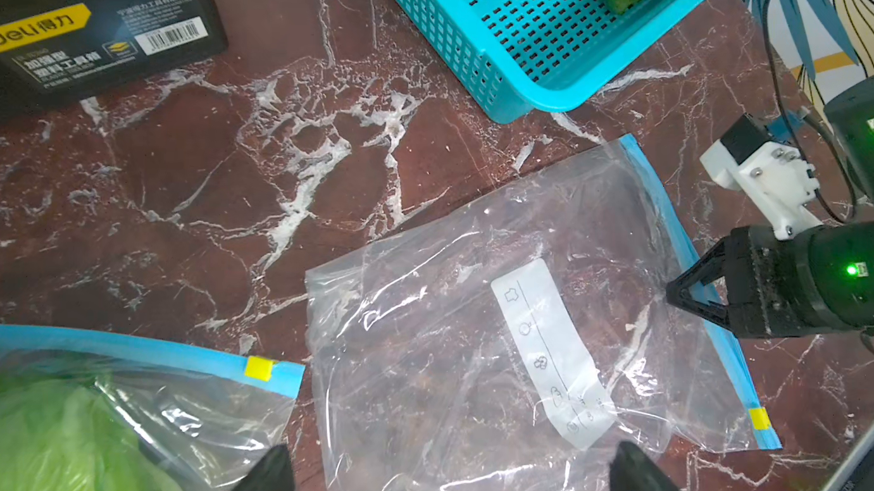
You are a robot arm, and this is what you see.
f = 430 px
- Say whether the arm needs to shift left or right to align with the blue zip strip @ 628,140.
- From what I can see, right.
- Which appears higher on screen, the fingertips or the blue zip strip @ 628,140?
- The blue zip strip @ 628,140 is higher in the image.
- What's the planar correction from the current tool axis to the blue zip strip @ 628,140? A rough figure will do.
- Move 17 centimetres right and 3 centimetres down.
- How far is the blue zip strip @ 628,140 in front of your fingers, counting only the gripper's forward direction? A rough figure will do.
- The blue zip strip @ 628,140 is 33 centimetres ahead.
